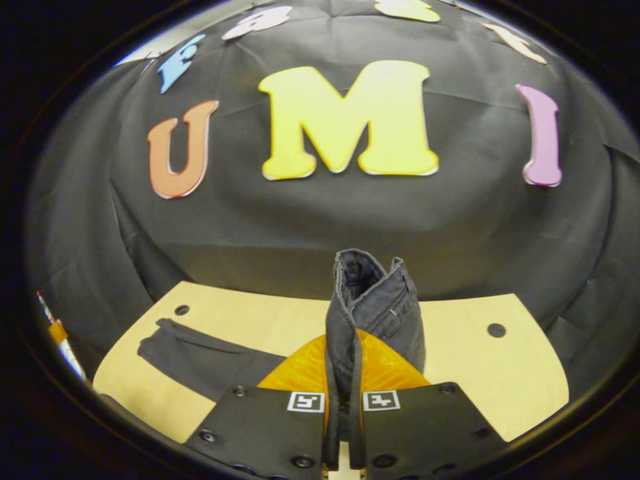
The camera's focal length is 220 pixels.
Query: Please report the distance between the lens and point 192,128. Report lengths in inches. Tell me briefly.
Result: The range from the camera to point 192,128 is 15.7 inches.
Query: How far from point 292,205 is point 192,128 (inches)? Tell me briefly.
Result: Measured point to point, point 192,128 and point 292,205 are 14.4 inches apart.
Query: Which is closer to where the photo was taken from, point 349,106 or point 171,324? Tell me briefly.
Result: Of the two, point 349,106 and point 171,324, the one nearest the camera is point 349,106.
Query: Point 470,240 closer than 30 inches to the lens? Answer yes or no.
Result: Yes.
Query: Guess how far point 292,205 is from the lens. Report lengths in inches. Tell me briefly.
Result: In this image, the depth of point 292,205 is roughly 17.5 inches.
Query: checking depth order, point 365,341 or point 181,207 nearer the camera? Tell me briefly.
Result: The nearer to the camera, of point 365,341 and point 181,207, is point 365,341.
